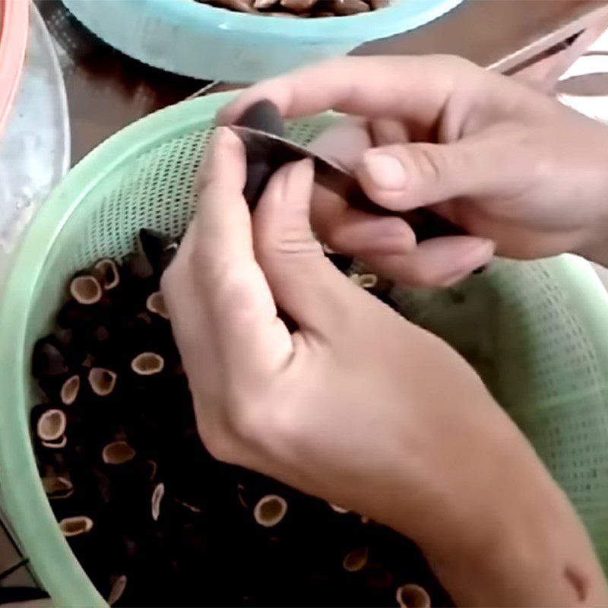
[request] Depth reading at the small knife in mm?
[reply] ~540 mm.
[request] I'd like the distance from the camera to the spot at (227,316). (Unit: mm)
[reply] ~487 mm.
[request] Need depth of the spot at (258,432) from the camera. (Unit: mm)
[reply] ~483 mm.
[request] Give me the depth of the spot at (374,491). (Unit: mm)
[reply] ~499 mm.
